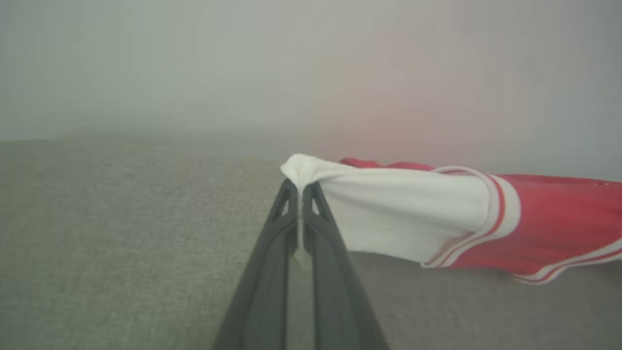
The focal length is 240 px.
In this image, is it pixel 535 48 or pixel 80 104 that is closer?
pixel 535 48

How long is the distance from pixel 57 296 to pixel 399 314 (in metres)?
0.211

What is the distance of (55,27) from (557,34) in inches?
25.29

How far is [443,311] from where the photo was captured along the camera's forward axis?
0.164 m

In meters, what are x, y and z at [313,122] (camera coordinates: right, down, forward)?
(0.007, -0.071, 0.376)

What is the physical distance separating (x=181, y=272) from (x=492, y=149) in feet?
1.558

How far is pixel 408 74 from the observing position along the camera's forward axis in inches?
12.47

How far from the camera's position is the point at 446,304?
0.169 metres

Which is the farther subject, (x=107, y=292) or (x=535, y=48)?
(x=535, y=48)

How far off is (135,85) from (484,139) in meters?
0.554

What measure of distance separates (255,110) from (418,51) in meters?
0.238

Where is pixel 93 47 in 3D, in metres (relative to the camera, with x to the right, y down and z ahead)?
(-0.294, -0.164, 0.310)

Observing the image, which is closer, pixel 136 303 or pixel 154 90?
pixel 136 303

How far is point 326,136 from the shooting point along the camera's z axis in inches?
15.47

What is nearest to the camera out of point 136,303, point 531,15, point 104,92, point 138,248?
point 136,303

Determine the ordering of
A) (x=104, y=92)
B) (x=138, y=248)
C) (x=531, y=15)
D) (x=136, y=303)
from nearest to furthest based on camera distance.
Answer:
1. (x=136, y=303)
2. (x=138, y=248)
3. (x=531, y=15)
4. (x=104, y=92)

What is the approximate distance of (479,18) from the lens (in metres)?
0.266

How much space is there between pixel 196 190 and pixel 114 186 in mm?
65

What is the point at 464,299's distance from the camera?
174 millimetres

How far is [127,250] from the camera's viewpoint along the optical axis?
0.155m

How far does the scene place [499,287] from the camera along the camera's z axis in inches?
7.36

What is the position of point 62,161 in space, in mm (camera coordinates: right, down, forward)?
(-219, -5, 202)

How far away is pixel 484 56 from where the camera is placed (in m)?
0.294
